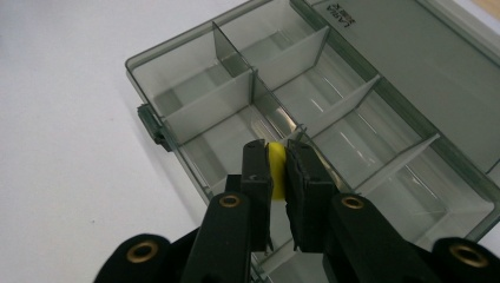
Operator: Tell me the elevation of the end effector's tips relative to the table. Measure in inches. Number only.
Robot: 3
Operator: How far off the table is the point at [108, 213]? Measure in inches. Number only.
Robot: 0
